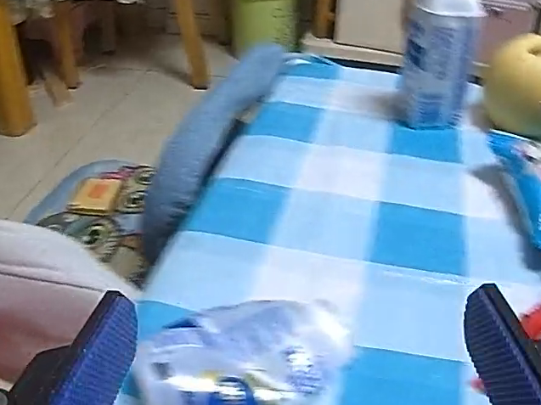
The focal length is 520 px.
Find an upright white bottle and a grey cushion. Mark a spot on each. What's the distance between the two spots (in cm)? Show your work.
Upright white bottle: at (438, 38), depth: about 36.1 cm
Grey cushion: at (1, 275), depth: about 25.5 cm
Offset in the image plane: about 31.0 cm
Depth offset = 36.1 - 25.5 = 10.6 cm
Straight-line distance = sqrt(offset in the image plane^2 + depth offset^2) = sqrt(31.0^2 + 10.6^2) = 32.8 cm
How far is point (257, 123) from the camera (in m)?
0.406
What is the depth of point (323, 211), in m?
0.315
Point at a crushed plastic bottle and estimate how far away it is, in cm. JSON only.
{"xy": [236, 365], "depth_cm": 19.2}
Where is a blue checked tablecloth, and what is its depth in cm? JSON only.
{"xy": [376, 217], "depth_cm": 31.1}
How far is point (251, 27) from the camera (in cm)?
151.5
